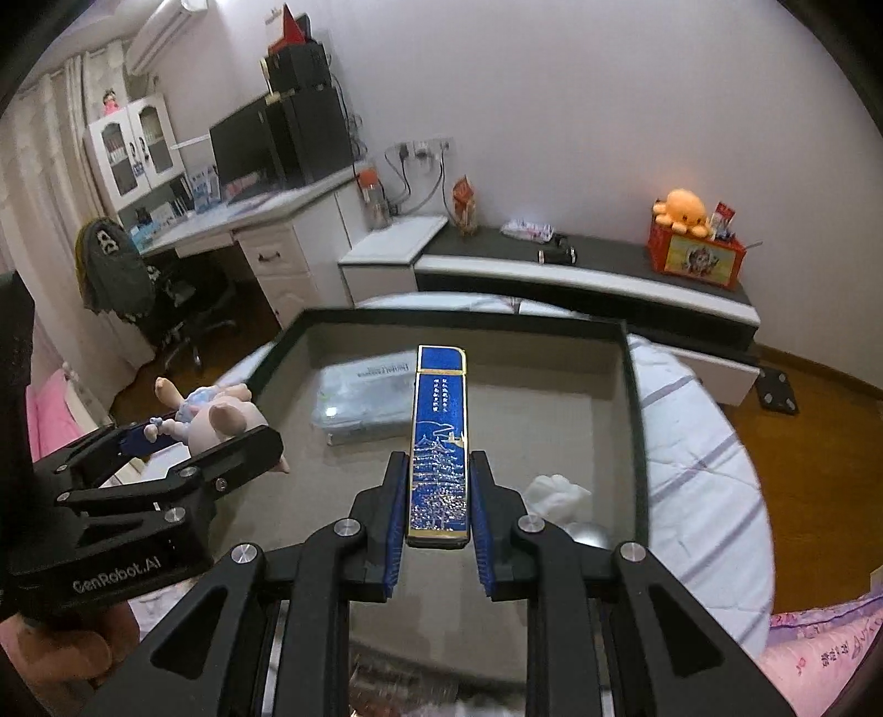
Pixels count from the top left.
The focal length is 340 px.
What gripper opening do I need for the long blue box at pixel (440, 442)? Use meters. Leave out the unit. 0.019
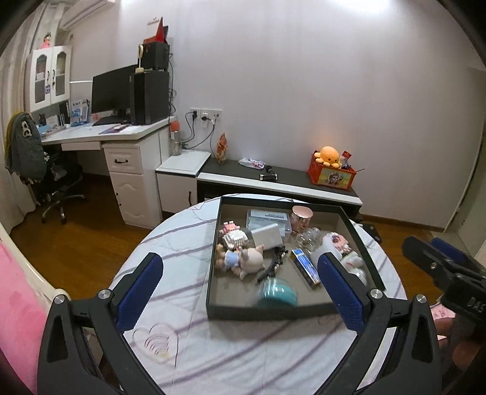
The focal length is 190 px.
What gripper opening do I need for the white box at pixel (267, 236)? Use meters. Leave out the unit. 0.049
